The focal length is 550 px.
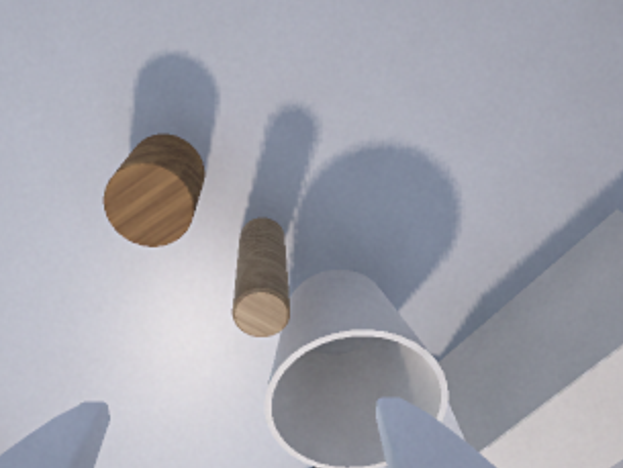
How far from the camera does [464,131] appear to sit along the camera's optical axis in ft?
0.915

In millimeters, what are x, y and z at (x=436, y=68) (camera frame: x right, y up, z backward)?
(57, 75, -266)

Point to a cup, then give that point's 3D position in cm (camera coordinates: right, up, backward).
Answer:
[346, 372], at (1.9, -7.9, -30.9)

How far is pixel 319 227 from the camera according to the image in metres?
0.293

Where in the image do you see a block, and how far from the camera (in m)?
(601,358), 0.250 m

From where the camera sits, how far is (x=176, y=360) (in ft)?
1.051

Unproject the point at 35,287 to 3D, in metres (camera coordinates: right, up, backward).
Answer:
(-0.153, -0.030, -0.294)

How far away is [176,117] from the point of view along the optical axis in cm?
26.5

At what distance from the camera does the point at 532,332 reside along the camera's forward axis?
0.956ft

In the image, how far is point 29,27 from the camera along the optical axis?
0.800ft

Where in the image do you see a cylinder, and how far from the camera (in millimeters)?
(262, 281), 224 millimeters

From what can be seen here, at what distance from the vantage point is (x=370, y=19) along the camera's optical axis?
25.5cm

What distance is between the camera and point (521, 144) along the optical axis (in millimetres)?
284
